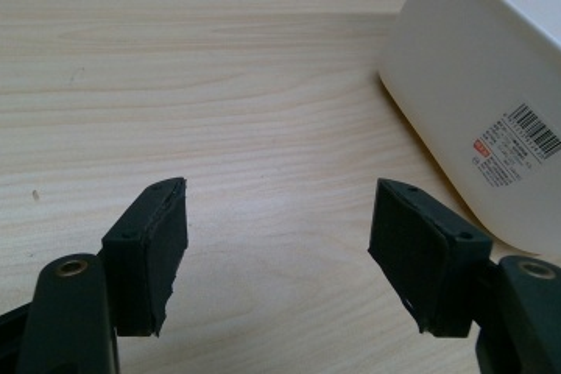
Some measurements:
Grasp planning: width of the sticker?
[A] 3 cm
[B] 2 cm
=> [A] 3 cm
